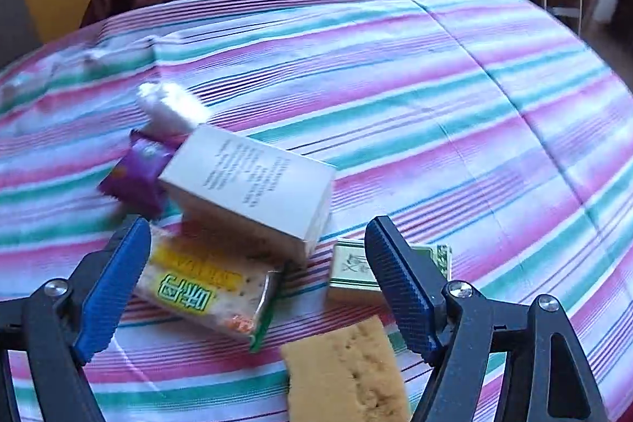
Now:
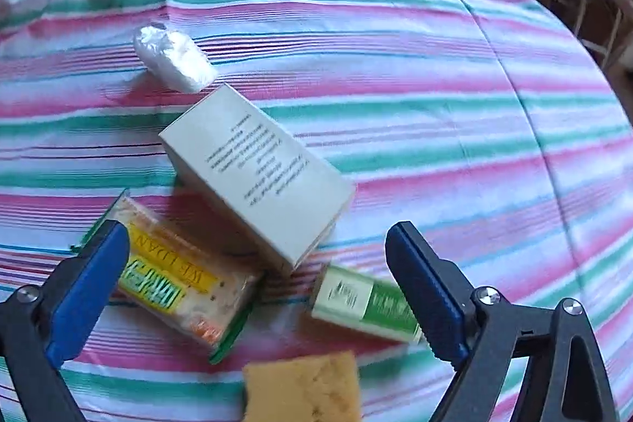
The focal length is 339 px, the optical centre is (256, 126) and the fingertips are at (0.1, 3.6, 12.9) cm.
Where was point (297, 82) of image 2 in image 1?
[281, 106]
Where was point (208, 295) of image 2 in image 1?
[237, 291]
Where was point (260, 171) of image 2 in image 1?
[251, 178]
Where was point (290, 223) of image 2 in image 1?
[292, 210]
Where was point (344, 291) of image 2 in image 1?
[355, 261]
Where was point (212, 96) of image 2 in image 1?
[195, 134]
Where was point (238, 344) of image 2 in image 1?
[272, 334]
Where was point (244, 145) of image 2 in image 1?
[232, 163]
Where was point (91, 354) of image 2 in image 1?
[139, 373]
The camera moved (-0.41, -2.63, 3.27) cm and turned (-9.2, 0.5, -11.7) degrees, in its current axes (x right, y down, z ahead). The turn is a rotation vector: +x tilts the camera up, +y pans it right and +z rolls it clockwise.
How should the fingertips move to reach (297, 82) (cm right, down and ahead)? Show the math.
Same point in image 1: (281, 106)
Lens distortion: small
With the camera's turn undone = (281, 106) rotated by (9.2, -0.5, 11.7) degrees = (288, 56)
Disparity in y = 56 - 82 = -26 px
Pixels from centre = 56 - 126 = -70 px
Depth = (focal length · move down - pixels from centre · move ahead) / disparity = (339 · (-2.63) - (-70) · 3.27) / (-26) = (-891.57 - (-228.9)) / (-26) = -662.67 / (-26) = 25.5 cm
Right of the camera = (x - centre x) · depth / focal length = (297 - 256) · 25.5 / 339 = 3.1 cm
Down from the camera = (y - centre y) · depth / focal length = (82 - 126) · 25.5 / 339 = -3.3 cm
Offset = (right, down, depth) - fingertips = (3.1, -3.3, 25.5) - (0.1, 3.6, 12.9) = (3.0, -6.9, 12.6) cm
Between the fingers? no
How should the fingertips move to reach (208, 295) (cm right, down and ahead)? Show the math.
Same point in image 1: (237, 291)
Lens distortion: large, but it has little effect on this depth
With the camera's turn undone = (237, 291) rotated by (9.2, -0.5, 11.7) degrees = (209, 222)
Disparity in y = 222 - 295 = -73 px
Pixels from centre = 222 - 126 = 96 px
Depth = (focal length · move down - pixels from centre · move ahead) / disparity = (339 · (-2.63) - 96 · 3.27) / (-73) = (-891.57 - 313.92) / (-73) = -1205.49 / (-73) = 16.5 cm
Right of the camera ≈ -2.6 cm
Down from the camera ≈ 9.0 cm
Offset = (right, down, depth) - fingertips = (-2.6, 9.0, 16.5) - (0.1, 3.6, 12.9) = (-2.7, 5.4, 3.6) cm
Between the fingers? no
